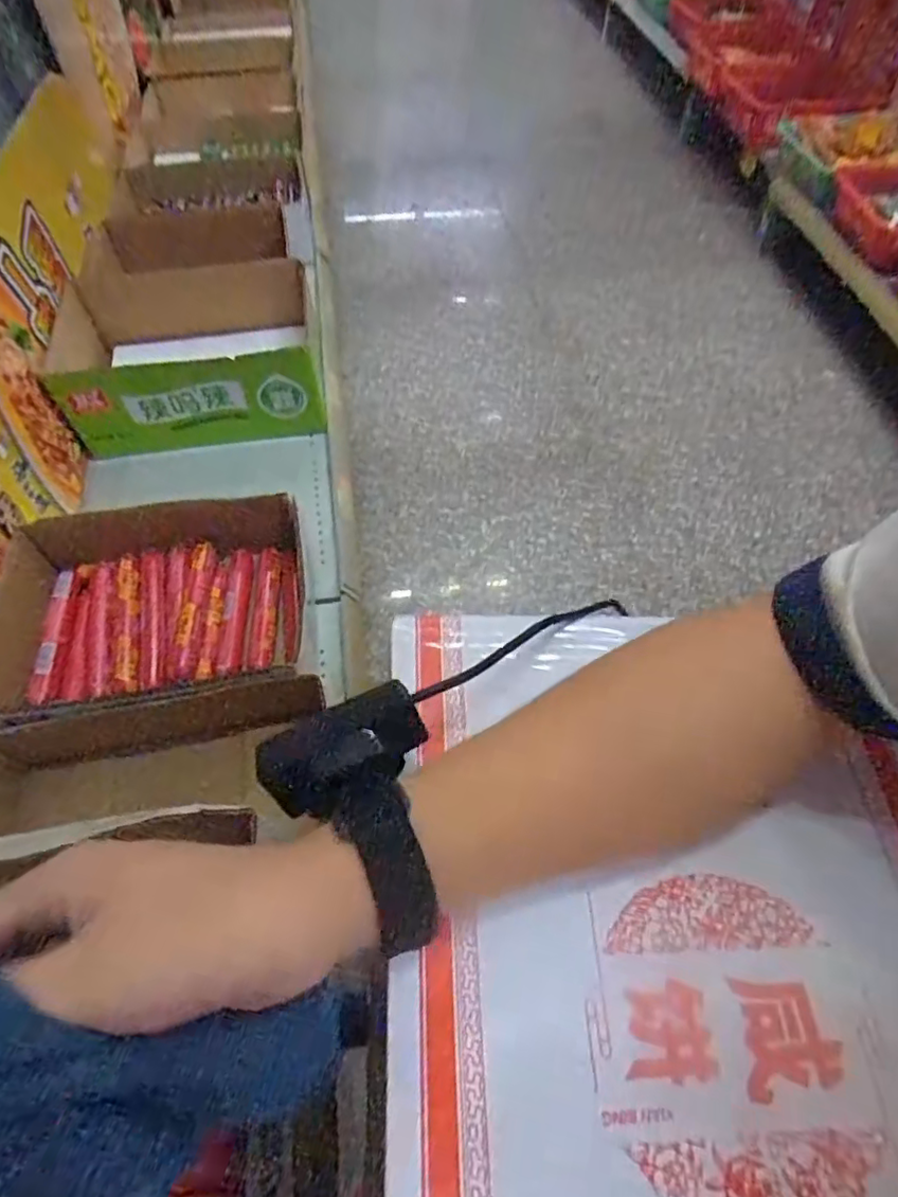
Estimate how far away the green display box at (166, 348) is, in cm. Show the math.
Edges: (45, 356), (320, 356)
True size ≈ 43.1 cm
Apparent size = 320 − 45 = 275 px
Focal length ≈ 620 px
Depth = focal length × true size / apparent size = 620 × 43.1 / 275 = 97.2 cm
